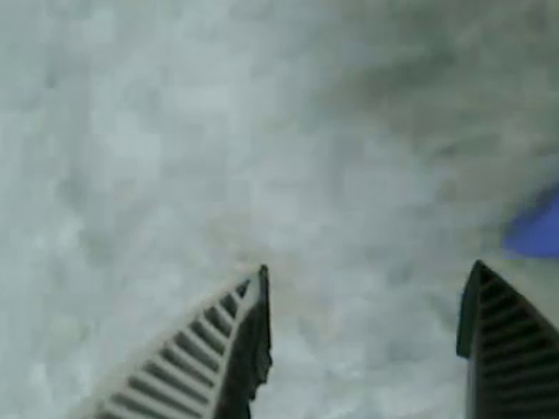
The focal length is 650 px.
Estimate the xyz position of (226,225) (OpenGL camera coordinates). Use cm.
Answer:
(-1.5, -0.5, -18.2)

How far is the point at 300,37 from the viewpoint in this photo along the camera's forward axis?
171 millimetres

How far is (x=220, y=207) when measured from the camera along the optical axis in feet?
0.59

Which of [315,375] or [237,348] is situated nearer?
[237,348]

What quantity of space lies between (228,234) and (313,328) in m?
0.04

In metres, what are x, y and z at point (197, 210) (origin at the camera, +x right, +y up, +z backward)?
(-0.023, 0.000, -0.182)

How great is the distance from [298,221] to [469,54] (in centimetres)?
6.4

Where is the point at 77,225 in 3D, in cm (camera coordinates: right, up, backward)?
(-5.6, -0.4, -18.5)

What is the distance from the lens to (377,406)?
191 mm

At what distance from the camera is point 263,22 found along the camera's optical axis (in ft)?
0.56

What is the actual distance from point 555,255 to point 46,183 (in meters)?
0.14

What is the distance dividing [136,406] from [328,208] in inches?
3.79

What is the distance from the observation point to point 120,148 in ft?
0.59

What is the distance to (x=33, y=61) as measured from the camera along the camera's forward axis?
6.98 inches

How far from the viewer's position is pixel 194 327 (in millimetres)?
110

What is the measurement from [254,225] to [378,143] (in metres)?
0.04

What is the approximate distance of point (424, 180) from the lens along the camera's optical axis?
6.87 inches

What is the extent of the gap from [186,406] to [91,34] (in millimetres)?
117

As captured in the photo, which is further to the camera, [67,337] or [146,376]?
[67,337]

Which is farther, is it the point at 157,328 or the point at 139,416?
the point at 157,328

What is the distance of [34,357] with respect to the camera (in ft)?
0.64
